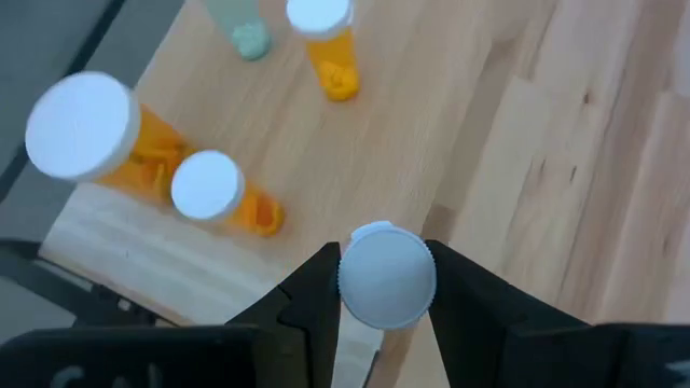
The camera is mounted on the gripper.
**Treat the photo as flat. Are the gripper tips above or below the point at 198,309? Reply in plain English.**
The gripper tips appear above the point at 198,309 in the photo.

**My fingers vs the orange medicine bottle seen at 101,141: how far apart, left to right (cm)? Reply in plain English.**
Roughly 10.5 cm left.

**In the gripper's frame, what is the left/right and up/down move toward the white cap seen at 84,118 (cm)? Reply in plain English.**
It needs 11.5 cm left and 3.8 cm up.

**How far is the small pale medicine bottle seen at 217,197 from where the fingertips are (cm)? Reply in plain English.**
I'd put it at 6.3 cm.

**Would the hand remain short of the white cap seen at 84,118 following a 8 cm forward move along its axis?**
no

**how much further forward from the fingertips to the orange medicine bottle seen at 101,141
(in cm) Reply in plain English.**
3.5 cm in the pointing direction.

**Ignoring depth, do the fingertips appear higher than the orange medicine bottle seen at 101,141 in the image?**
No.

